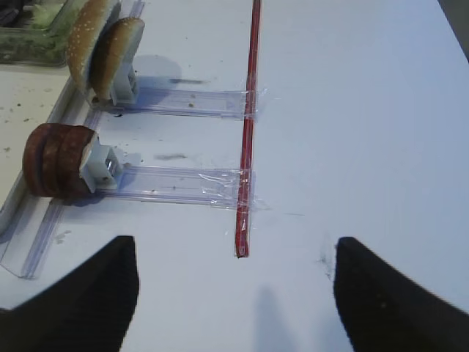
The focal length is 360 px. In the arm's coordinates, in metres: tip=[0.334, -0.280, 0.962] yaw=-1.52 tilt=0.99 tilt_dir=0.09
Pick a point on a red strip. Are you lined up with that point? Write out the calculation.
Red strip: pixel (251, 81)
Spot straight below the gripper: (249, 345)
Offset right in the picture ≈ 0.009 m
Offset up in the picture ≈ 0.281 m
Picture right, in the arm's axes = (cos(yaw), sin(yaw)) = (cos(-1.52), sin(-1.52)) = (0.051, -0.999)
Picture up, in the arm's axes = (-sin(yaw), cos(yaw)) = (0.999, 0.051)
Move = offset right · picture right + offset up · picture up = 0.009 · (0.051, -0.999) + 0.281 · (0.999, 0.051) = (0.281, 0.005) m
New position = tip + move = (0.334, -0.280) + (0.281, 0.005) = (0.615, -0.275) m
Length of the move = √(0.281² + 0.005²) = 0.281 m
Lined up (within 0.02 m)? 0.281 ≥ 0.02, so no
